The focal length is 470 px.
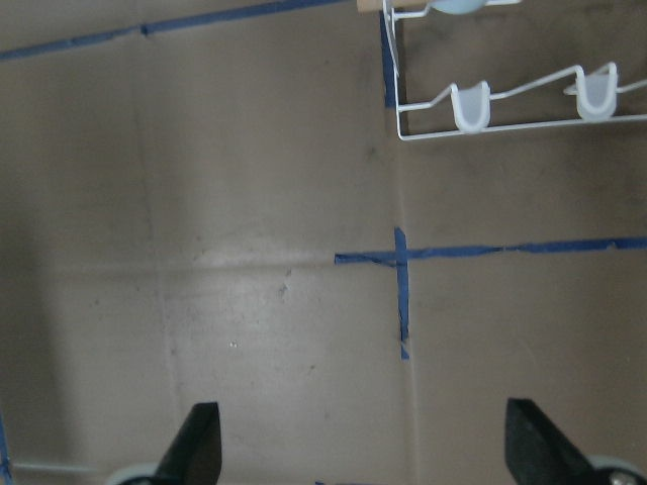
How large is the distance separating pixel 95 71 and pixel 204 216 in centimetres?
18.5

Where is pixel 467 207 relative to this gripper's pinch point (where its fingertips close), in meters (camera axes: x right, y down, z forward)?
(0.115, -0.089, 0.261)

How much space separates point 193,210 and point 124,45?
0.577 ft

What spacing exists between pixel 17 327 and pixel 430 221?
474mm

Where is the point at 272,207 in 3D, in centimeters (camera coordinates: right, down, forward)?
(-5.2, -3.4, 45.7)

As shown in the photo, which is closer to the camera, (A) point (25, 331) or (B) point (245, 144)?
(B) point (245, 144)

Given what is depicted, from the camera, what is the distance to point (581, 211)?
403mm

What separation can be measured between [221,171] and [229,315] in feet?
0.480

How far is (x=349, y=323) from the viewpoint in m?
0.457

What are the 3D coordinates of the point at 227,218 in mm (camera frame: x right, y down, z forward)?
(-97, -24, 467)

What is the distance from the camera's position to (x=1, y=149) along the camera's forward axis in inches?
20.00

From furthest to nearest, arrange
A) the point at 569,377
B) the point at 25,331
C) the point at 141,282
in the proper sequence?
the point at 25,331 > the point at 141,282 > the point at 569,377

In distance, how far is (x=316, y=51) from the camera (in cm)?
42.8

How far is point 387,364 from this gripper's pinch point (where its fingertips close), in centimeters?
30.4

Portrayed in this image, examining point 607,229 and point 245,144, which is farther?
point 245,144

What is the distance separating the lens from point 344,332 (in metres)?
0.459

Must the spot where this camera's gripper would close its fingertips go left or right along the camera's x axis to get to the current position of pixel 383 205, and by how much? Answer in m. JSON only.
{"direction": "right", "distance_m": 0.042}

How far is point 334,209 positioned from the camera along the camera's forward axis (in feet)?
1.460

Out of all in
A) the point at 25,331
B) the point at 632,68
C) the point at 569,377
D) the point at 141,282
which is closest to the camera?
the point at 632,68

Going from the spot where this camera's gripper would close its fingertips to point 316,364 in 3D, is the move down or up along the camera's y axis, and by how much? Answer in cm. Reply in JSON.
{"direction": "down", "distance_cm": 6.4}

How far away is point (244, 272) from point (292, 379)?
0.119 meters

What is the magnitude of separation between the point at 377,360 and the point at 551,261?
0.599 feet

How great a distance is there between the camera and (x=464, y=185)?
1.374 feet

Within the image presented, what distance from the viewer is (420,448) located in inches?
18.09

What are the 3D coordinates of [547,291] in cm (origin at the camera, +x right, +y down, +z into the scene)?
(19.7, 4.3, 41.7)

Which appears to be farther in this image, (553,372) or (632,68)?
(553,372)

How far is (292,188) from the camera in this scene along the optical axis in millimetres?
450
